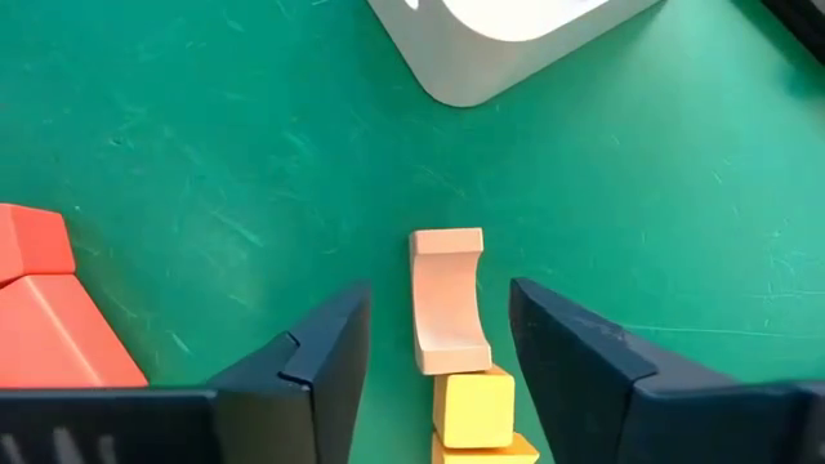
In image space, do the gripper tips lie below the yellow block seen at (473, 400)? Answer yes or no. No
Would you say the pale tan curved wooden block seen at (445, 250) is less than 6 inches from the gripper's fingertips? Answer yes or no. Yes
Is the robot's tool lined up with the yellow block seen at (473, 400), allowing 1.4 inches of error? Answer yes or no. No
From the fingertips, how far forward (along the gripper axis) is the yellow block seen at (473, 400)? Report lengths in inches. 1.6
